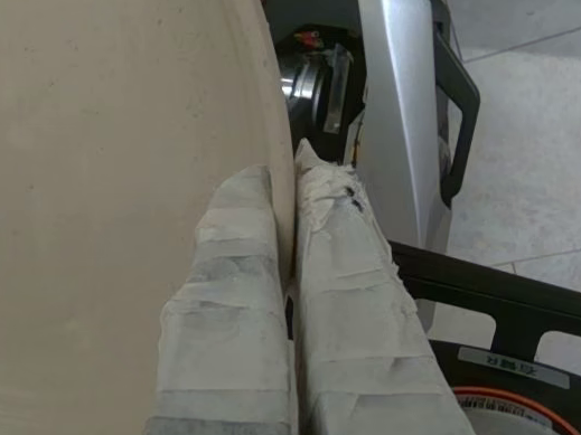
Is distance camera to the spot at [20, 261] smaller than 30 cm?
yes

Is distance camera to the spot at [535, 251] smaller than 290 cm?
yes

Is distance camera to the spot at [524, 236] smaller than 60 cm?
no

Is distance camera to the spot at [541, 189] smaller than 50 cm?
no

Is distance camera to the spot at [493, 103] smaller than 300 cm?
yes

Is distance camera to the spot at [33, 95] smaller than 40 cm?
yes

